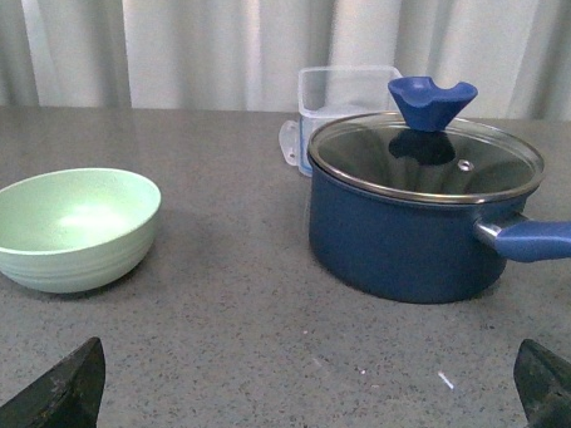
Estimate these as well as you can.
Quick one: depth of the surface at (15,264)? about 31.6 cm
Range to the surface at (182,112)? about 75.2 cm
I want to know how far the surface at (373,334) is from the camera. about 33.6 cm
Find the depth of the surface at (68,316). about 33.9 cm
Tell me the distance from the viewpoint to the surface at (97,221). about 42.6 cm
So how far is the surface at (212,237) from the surface at (68,316)? about 14.3 cm
Who's closer to the camera, the surface at (212,237) or the surface at (449,60)? the surface at (212,237)
